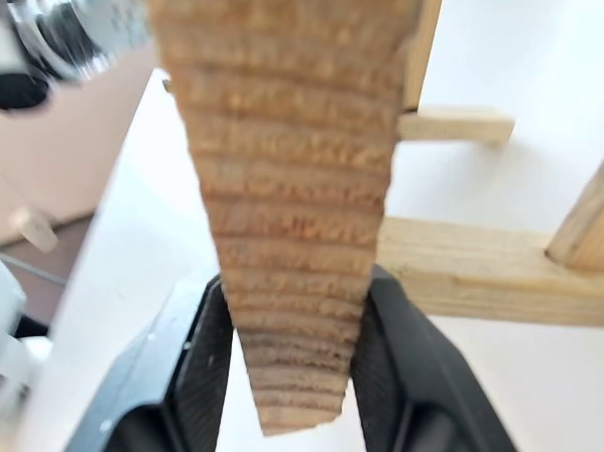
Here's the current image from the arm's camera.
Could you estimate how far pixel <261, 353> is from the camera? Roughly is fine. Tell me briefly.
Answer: About 78 mm from the camera.
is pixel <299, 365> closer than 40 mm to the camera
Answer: no
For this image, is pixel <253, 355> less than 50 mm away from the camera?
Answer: no
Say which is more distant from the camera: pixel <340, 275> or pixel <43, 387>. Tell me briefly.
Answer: Pixel <43, 387>.
